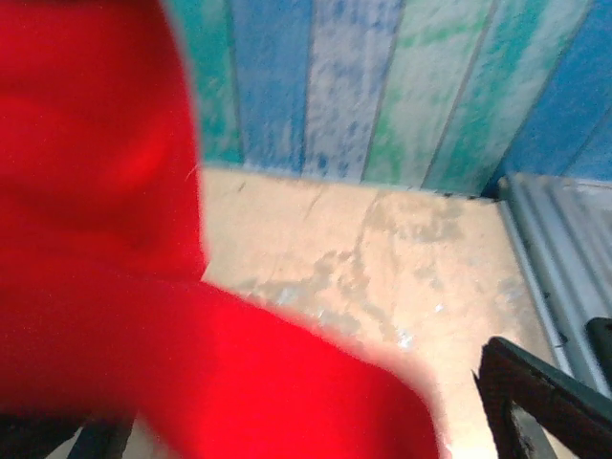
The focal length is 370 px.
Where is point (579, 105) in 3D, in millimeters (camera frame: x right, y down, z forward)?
(289, -132, 392)

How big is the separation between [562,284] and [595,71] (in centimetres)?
21.3

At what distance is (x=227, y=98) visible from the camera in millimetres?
426

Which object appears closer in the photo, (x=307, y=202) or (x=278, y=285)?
(x=278, y=285)

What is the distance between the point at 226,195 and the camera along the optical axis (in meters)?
0.397

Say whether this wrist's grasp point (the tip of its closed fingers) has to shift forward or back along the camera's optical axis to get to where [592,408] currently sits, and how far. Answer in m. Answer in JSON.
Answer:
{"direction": "back", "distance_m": 0.036}

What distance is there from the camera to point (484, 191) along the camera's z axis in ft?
1.613

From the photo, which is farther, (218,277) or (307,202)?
(307,202)

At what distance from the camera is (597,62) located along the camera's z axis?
35.8 centimetres

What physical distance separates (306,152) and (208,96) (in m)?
0.133

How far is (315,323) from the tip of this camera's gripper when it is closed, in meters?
0.213

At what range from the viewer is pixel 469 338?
1.001ft

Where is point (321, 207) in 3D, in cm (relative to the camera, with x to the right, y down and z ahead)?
(1.5, -2.3, 39.5)

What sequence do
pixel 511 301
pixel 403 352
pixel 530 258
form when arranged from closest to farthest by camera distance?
pixel 403 352, pixel 511 301, pixel 530 258

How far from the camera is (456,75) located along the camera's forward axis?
1.249 ft

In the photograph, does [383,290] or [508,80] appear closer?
[383,290]

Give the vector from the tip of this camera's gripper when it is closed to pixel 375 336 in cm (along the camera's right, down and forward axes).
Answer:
(5.4, 5.2, 20.5)

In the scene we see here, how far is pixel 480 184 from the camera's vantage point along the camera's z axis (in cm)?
48.4

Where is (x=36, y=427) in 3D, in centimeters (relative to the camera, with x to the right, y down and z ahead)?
(-4.4, 3.2, 6.1)

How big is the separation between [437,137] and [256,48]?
0.743ft

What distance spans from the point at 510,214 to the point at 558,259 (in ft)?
0.254

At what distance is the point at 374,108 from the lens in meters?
0.419

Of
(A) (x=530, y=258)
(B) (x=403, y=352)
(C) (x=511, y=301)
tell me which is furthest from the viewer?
(A) (x=530, y=258)

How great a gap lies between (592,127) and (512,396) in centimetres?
45.3

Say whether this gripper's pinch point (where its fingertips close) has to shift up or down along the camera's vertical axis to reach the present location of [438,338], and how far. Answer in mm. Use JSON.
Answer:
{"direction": "down", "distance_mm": 55}

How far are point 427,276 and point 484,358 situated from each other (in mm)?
262

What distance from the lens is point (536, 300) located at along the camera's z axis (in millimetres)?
347
